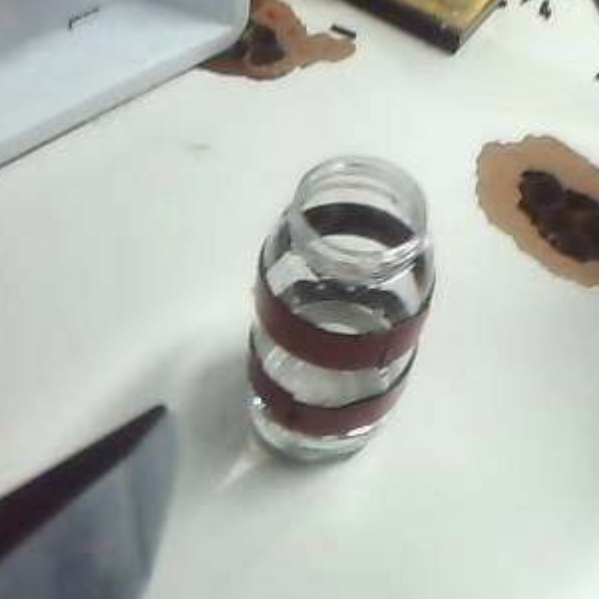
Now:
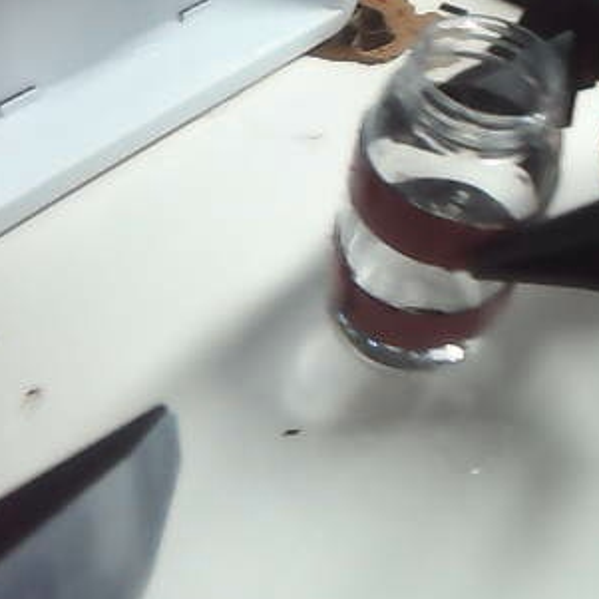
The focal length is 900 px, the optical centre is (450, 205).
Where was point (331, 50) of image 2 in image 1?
[221, 64]
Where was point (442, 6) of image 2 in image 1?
[333, 28]
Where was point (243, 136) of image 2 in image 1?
[128, 145]
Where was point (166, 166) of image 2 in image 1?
[49, 171]
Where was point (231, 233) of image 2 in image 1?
[111, 238]
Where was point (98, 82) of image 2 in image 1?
out of view
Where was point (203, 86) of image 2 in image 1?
[90, 95]
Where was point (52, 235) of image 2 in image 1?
out of view
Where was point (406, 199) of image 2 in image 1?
moved
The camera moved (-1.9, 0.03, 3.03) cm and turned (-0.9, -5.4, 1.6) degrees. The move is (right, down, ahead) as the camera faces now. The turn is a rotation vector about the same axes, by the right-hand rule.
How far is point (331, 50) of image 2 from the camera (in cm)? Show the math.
In image 1: (221, 64)
Lens distortion: small
Without the rotation = (221, 64) rotated by (0.9, 5.4, -1.6) degrees = (305, 58)
Disparity in x = 305 − 331 = -26 px
Pixels from centre = 305 − 450 = -145 px
Depth = (focal length × move right − pixels from centre × move ahead) / disparity = (900 × (-1.9) − (-145) × 3.03) / (-26) = (-1710 − (-439.35)) / (-26) = -1270.65 / (-26) = 48.9 cm
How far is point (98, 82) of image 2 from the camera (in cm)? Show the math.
In image 1: out of view, so can't triangulate
Estimated depth ≈ 42.7 cm
